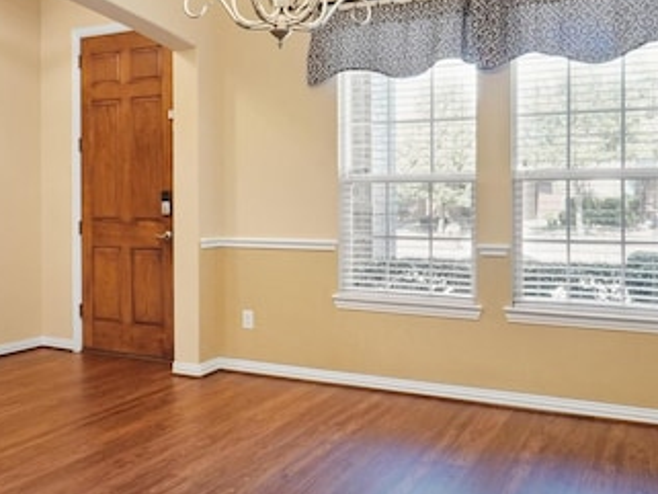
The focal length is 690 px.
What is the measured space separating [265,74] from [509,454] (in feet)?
8.92

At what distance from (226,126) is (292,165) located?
1.89 feet

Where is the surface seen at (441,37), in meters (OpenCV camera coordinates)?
(0.64, -1.20, 3.92)

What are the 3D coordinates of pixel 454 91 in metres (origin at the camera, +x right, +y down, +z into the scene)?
(0.72, -0.91, 3.99)

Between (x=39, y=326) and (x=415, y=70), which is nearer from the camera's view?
(x=415, y=70)

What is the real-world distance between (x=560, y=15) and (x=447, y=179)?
1062mm

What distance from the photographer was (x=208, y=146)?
178 inches

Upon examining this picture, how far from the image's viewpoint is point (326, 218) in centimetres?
437

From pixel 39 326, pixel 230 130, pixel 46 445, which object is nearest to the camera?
pixel 46 445

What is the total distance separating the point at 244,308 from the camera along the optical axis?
15.4ft

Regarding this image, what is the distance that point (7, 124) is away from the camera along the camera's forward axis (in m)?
5.15

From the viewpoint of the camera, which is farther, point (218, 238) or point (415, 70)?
point (218, 238)

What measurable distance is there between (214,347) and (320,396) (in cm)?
96

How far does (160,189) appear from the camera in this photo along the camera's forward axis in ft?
16.3

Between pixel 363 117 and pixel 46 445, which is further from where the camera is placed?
pixel 363 117

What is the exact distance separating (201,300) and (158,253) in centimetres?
69

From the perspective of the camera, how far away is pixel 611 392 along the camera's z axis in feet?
12.3

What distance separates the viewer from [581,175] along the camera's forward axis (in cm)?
369

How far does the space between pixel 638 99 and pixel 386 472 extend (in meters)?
2.26

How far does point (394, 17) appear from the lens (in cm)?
403

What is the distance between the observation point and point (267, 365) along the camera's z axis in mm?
4630

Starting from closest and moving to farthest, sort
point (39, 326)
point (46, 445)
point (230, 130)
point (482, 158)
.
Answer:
point (46, 445)
point (482, 158)
point (230, 130)
point (39, 326)

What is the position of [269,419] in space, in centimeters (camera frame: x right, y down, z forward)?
(-32, 91, 370)
